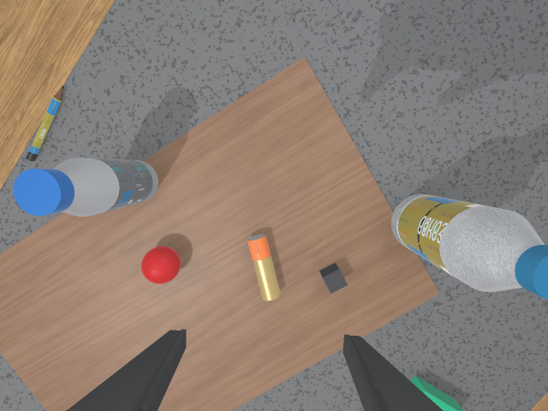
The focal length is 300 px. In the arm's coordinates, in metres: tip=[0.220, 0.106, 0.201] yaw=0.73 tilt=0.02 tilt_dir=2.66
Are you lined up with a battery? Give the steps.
Battery: pixel (264, 267)
Where the gripper would land: (270, 222)
Error right in the image: about -0.005 m
Error up in the image: about -0.046 m
Image right, in the arm's axes = (cos(yaw), sin(yaw)) = (cos(0.73), sin(0.73)) = (0.745, 0.667)
Image up, in the arm's axes = (-sin(yaw), cos(yaw)) = (-0.667, 0.745)
Move = error right * image right + error up * image up = -0.005 * (0.745, 0.667) + (-0.046) * (-0.667, 0.745) = (0.027, -0.038) m
Goal = tip + move = (0.220, 0.106) + (0.027, -0.038) = (0.247, 0.068) m
Distance to move = sqrt(0.027^2 + (-0.038)^2) = 0.047 m
Lined up (within 0.02 m)? 0.047 >= 0.02, so no
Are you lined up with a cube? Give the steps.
Cube: pixel (333, 277)
Where the gripper would land: (270, 222)
Error right in the image: about 0.070 m
Error up in the image: about -0.053 m
Image right, in the arm's axes = (cos(yaw), sin(yaw)) = (cos(0.73), sin(0.73)) = (0.745, 0.667)
Image up, in the arm's axes = (-sin(yaw), cos(yaw)) = (-0.667, 0.745)
Move = error right * image right + error up * image up = 0.070 * (0.745, 0.667) + (-0.053) * (-0.667, 0.745) = (0.088, 0.007) m
Goal = tip + move = (0.220, 0.106) + (0.088, 0.007) = (0.308, 0.113) m
Distance to move = sqrt(0.088^2 + 0.007^2) = 0.088 m
Lined up (within 0.02 m)? 0.088 >= 0.02, so no
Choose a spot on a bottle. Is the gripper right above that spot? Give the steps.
Bottle: pixel (85, 187)
Where the gripper would land: (270, 222)
Error right in the image: about -0.131 m
Error up in the image: about 0.042 m
Image right, in the arm's axes = (cos(yaw), sin(yaw)) = (cos(0.73), sin(0.73)) = (0.745, 0.667)
Image up, in the arm's axes = (-sin(yaw), cos(yaw)) = (-0.667, 0.745)
Move = error right * image right + error up * image up = -0.131 * (0.745, 0.667) + 0.042 * (-0.667, 0.745) = (-0.126, -0.056) m
Goal = tip + move = (0.220, 0.106) + (-0.126, -0.056) = (0.094, 0.050) m
Distance to move = sqrt((-0.126)^2 + (-0.056)^2) = 0.138 m
Lined up (within 0.02 m)? 0.138 >= 0.02, so no
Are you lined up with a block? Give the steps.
Block: pixel (437, 396)
Where the gripper would land: (270, 222)
Error right in the image: about 0.199 m
Error up in the image: about -0.192 m
Image right, in the arm's axes = (cos(yaw), sin(yaw)) = (cos(0.73), sin(0.73)) = (0.745, 0.667)
Image up, in the arm's axes = (-sin(yaw), cos(yaw)) = (-0.667, 0.745)
Move = error right * image right + error up * image up = 0.199 * (0.745, 0.667) + (-0.192) * (-0.667, 0.745) = (0.276, -0.010) m
Goal = tip + move = (0.220, 0.106) + (0.276, -0.010) = (0.496, 0.096) m
Distance to move = sqrt(0.276^2 + (-0.010)^2) = 0.276 m
Lined up (within 0.02 m)? 0.276 >= 0.02, so no
